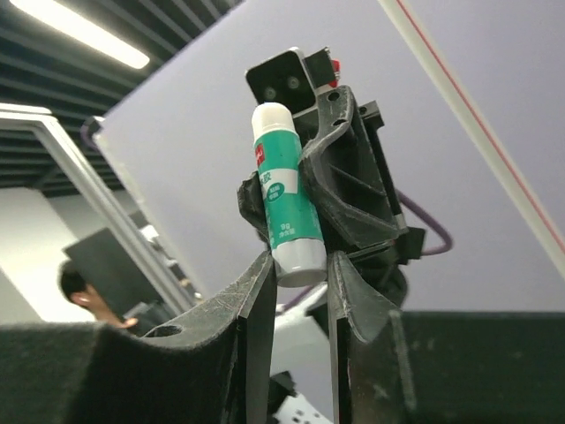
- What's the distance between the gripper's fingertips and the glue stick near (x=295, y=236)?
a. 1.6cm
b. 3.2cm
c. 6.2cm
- a
